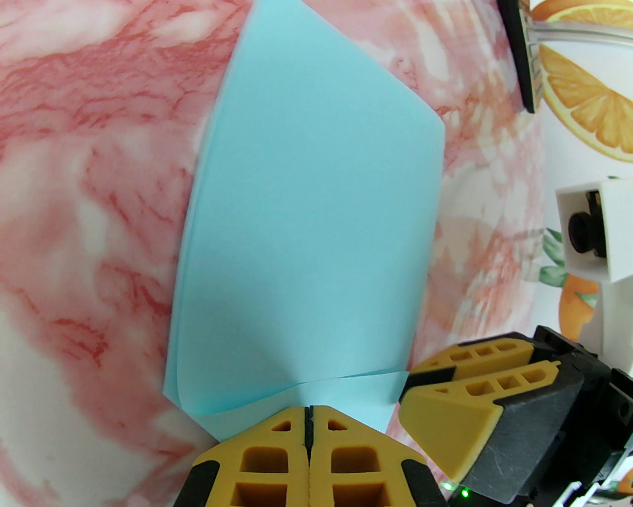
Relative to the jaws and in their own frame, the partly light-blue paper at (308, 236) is 0.7 centimeters to the right, 4.8 centimeters up and 1.7 centimeters forward.
